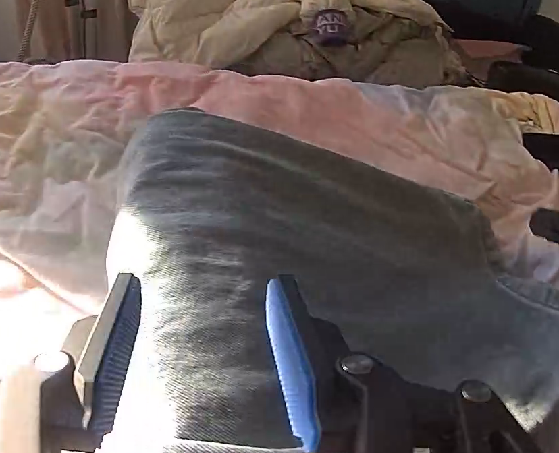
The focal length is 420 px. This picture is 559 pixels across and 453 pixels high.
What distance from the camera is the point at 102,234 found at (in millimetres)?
311

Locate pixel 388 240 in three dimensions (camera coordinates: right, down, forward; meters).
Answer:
(0.073, 0.011, 0.271)

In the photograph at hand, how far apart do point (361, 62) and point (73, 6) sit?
0.881m

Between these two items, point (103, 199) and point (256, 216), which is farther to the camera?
point (103, 199)

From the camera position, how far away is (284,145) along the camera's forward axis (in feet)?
0.881

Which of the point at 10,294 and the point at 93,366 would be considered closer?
the point at 93,366

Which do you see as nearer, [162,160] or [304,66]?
[162,160]

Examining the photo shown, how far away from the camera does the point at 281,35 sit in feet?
2.967

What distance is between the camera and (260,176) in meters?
0.243

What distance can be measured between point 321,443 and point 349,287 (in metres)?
0.158

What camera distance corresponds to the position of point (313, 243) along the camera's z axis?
9.09 inches

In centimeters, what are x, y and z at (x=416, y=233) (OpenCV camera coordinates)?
(10.1, 0.7, 29.1)

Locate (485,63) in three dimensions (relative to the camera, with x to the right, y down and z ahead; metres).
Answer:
(0.714, -0.510, 1.185)

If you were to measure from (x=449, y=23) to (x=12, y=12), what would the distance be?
1.672 metres

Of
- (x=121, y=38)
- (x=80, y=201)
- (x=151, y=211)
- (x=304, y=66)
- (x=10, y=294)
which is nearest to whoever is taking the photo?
(x=151, y=211)

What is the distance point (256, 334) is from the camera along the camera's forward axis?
0.545ft

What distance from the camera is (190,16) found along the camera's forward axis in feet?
2.853

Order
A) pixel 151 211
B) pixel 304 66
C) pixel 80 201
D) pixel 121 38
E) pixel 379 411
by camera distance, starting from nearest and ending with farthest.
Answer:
pixel 379 411, pixel 151 211, pixel 80 201, pixel 304 66, pixel 121 38

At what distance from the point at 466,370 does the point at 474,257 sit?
0.386ft

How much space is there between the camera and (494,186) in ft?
1.473

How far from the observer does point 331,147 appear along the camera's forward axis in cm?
44.4

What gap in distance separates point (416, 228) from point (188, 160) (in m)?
0.170

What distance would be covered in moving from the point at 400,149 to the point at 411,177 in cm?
5.0
